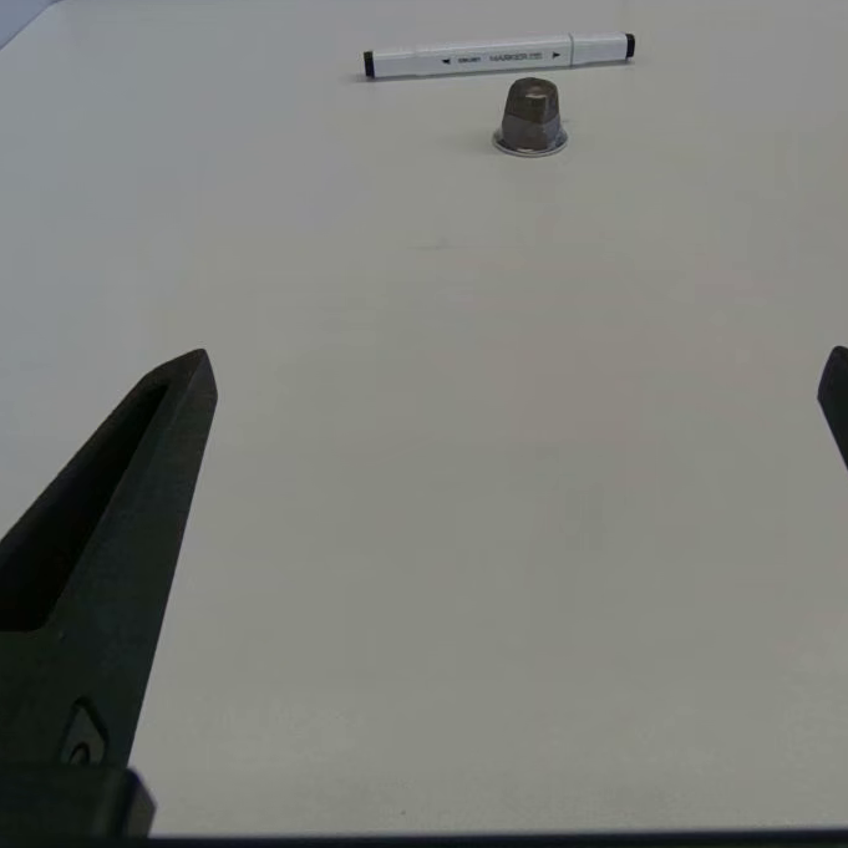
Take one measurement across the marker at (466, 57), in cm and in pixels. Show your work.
Physical size: about 15.3 cm
Opposite edges: (365, 64), (632, 46)
Apparent size = sqrt((632 - 365)^2 + (64 - 46)^2) = 268 px
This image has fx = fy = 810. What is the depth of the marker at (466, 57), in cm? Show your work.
Distance = focal length * physical size / apparent size = 810 * 15.3 / 268 = 46.2 cm
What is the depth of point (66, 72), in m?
0.484
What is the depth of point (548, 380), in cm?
26.7
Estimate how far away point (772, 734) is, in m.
0.179
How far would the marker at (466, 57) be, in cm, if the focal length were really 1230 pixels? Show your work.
Distance = focal length * physical size / apparent size = 1230 * 15.3 / 268 = 70.2 cm
